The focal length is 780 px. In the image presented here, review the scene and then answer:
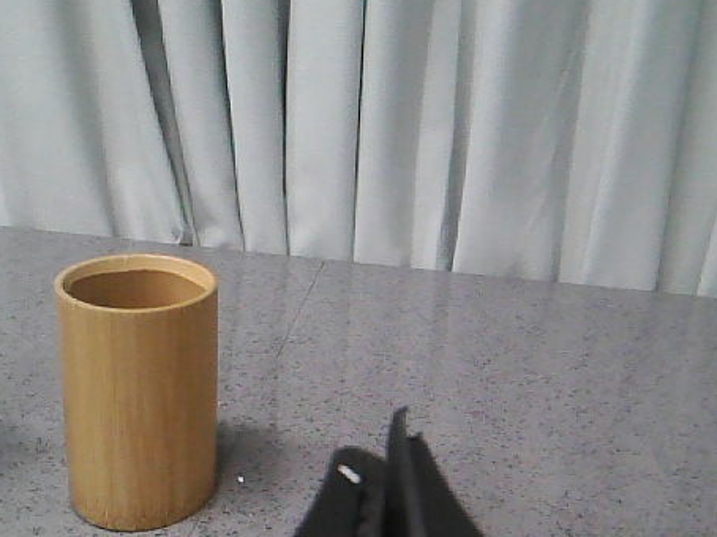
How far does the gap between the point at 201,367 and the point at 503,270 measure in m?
0.491

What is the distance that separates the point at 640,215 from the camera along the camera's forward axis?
791mm

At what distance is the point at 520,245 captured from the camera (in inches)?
32.35

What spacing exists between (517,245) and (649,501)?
1.273 feet

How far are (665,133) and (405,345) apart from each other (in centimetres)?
34.1

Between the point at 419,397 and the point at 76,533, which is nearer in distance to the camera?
the point at 76,533

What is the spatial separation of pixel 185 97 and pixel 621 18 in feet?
1.403

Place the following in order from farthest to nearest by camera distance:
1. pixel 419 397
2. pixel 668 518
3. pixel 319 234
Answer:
pixel 319 234, pixel 419 397, pixel 668 518

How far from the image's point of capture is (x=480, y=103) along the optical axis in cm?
77.5

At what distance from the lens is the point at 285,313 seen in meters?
0.702

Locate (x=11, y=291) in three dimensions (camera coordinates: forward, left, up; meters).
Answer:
(0.707, 0.311, -0.021)

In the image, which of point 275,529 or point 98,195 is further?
point 98,195

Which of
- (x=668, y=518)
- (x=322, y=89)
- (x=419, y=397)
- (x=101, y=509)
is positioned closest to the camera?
(x=101, y=509)

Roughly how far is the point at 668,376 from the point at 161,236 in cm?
53.8

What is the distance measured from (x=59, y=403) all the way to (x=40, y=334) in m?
0.117

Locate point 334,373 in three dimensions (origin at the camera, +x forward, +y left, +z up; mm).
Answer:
(601, 19, -82)

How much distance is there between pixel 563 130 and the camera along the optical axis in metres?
0.788

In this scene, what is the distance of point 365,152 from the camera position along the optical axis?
80.3 centimetres

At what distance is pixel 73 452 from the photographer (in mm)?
415

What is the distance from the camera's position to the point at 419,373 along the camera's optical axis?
0.610 metres

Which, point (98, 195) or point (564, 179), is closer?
point (564, 179)

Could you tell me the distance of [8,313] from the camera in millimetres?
664

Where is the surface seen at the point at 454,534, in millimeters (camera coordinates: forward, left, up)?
(85, -11, -29)
